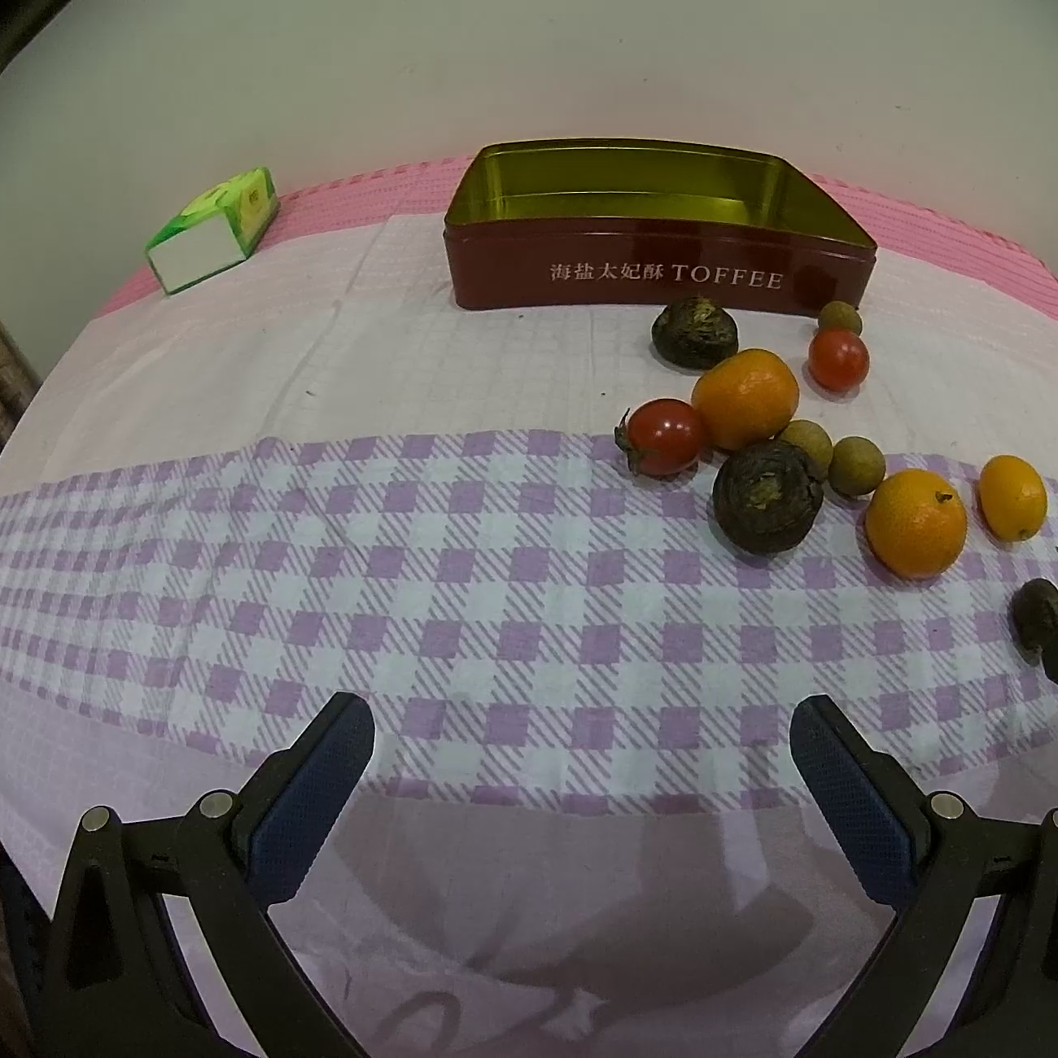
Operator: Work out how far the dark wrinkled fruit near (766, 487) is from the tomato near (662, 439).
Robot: 0.039 m
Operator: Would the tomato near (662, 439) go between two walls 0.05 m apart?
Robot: yes
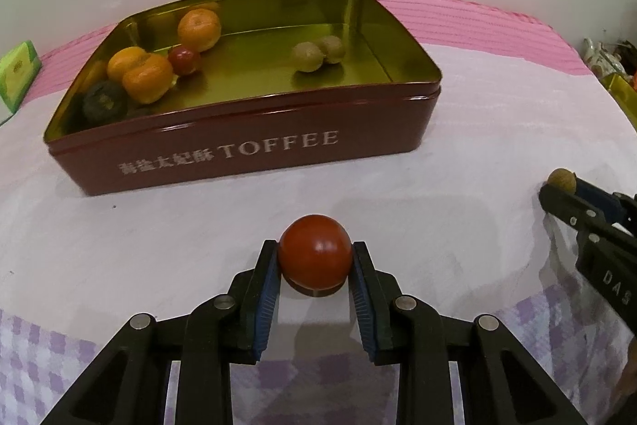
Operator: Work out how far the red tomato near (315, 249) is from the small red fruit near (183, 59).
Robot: 0.184 m
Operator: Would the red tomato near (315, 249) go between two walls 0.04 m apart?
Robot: yes
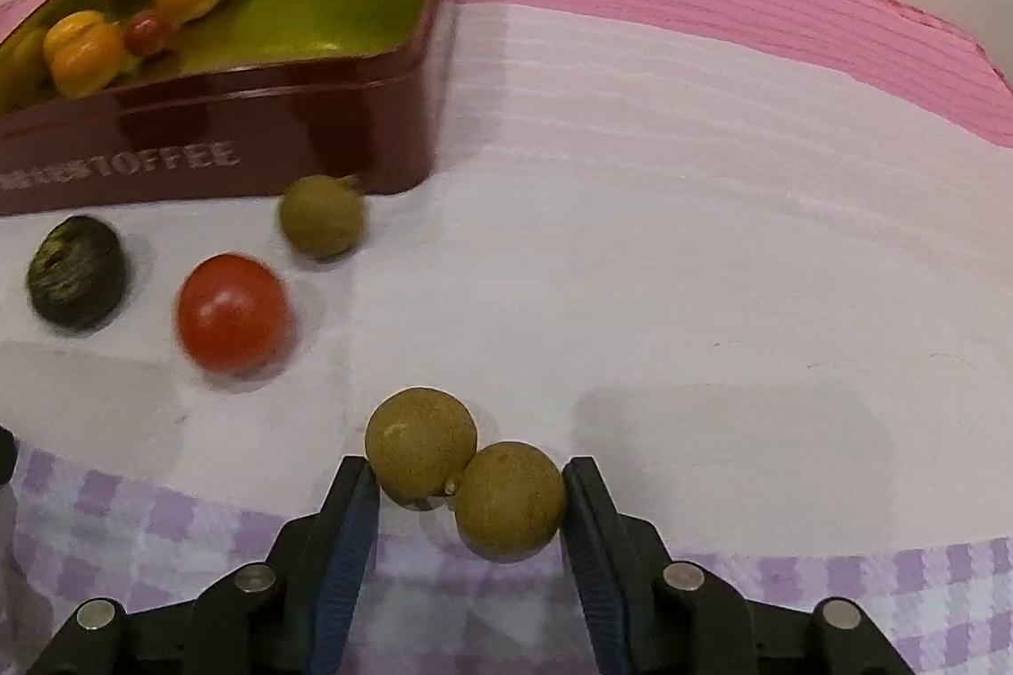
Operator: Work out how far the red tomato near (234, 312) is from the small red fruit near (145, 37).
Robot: 0.205 m
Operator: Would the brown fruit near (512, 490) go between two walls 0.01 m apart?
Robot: no
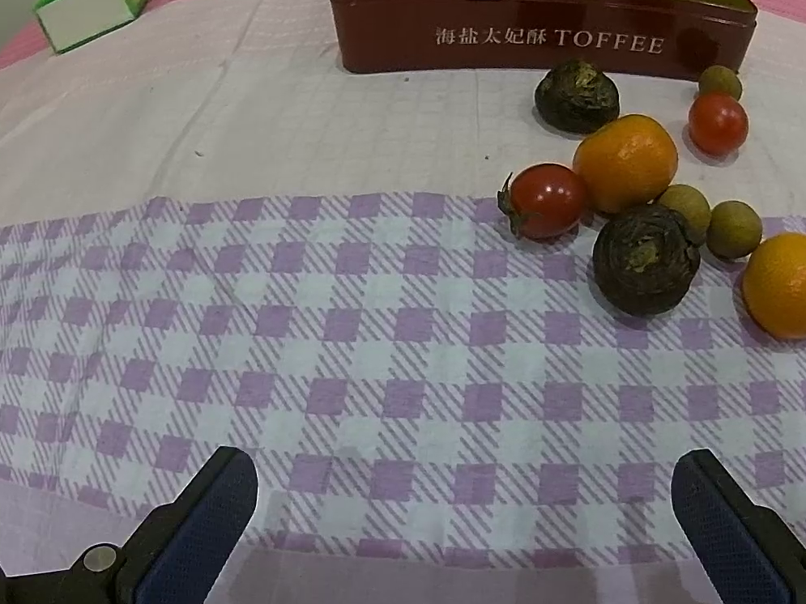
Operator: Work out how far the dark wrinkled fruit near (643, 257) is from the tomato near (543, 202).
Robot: 0.040 m
